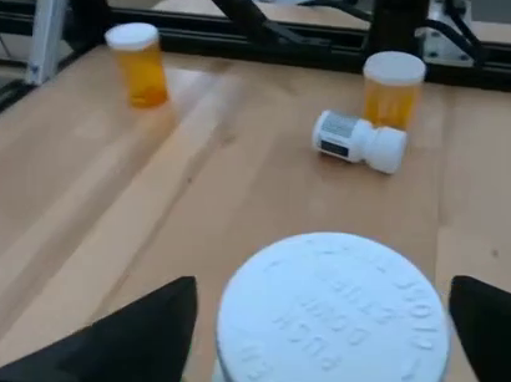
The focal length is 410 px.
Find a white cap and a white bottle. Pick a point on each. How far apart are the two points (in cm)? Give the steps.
White cap: at (394, 69), depth ~ 30.7 cm
White bottle: at (347, 138), depth ~ 30.9 cm
Offset in the image plane ~ 6.4 cm
Depth offset = 30.9 - 30.7 = 0.2 cm
Total distance = sqrt(offset in the image plane**2 + depth offset**2) = sqrt(6.4**2 + 0.2**2) = 6.4 cm
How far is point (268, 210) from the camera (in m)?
0.29
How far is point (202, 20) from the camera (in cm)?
48.8
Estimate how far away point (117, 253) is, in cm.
27.0
